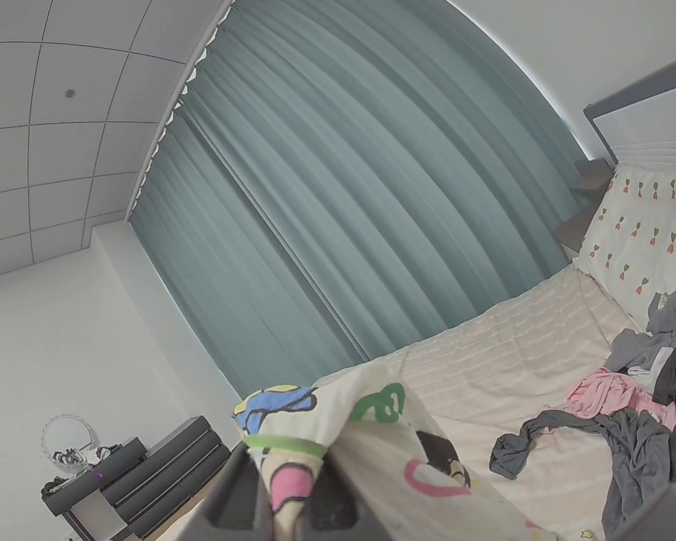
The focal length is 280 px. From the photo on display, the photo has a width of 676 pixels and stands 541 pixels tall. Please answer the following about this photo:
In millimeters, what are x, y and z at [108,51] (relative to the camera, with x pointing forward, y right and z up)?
(1107, -1383, 1472)

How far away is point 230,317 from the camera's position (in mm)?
2370

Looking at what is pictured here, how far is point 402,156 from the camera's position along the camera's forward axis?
57.28 inches

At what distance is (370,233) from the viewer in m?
1.654

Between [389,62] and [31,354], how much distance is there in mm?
3669

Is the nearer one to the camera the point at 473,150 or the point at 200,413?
the point at 473,150

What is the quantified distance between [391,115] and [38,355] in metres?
3.481

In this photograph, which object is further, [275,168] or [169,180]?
[169,180]

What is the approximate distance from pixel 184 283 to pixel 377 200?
207.6 centimetres

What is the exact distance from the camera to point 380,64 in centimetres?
133.0

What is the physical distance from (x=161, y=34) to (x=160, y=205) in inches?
62.54

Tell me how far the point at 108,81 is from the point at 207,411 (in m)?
2.991

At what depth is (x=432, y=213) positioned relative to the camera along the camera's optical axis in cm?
148.7

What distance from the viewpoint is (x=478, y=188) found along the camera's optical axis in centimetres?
135.9

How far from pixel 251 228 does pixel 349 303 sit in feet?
2.958

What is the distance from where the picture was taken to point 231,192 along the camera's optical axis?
6.428 feet

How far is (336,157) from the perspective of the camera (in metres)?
1.587

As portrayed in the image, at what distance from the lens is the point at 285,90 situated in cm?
156.3

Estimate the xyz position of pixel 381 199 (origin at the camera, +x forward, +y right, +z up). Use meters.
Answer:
(1.570, 0.252, 0.396)

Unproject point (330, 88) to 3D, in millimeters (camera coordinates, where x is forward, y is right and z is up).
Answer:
(1465, -2, 1055)
